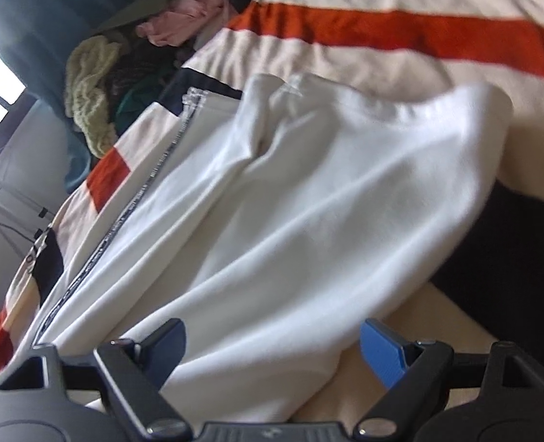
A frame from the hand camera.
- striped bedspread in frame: Yes.
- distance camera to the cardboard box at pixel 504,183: Cardboard box not found.
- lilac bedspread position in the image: No lilac bedspread in this image.
